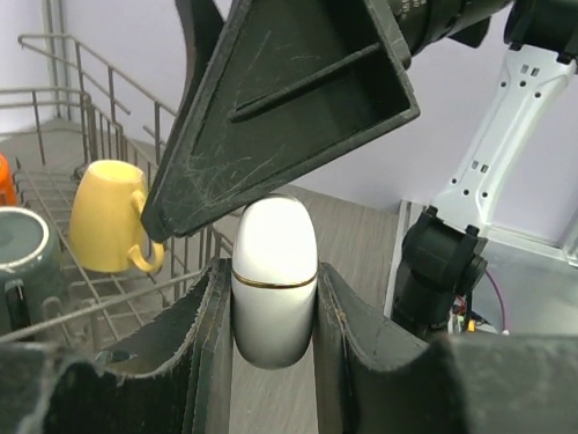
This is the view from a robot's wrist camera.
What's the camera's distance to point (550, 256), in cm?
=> About 76.5 centimeters.
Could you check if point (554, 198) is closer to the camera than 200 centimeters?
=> Yes.
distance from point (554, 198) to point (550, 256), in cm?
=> About 9.8 centimeters.
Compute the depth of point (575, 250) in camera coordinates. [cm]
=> About 77.9 centimeters.
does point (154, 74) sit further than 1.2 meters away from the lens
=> No.
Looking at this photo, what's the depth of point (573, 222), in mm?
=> About 768 millimeters.
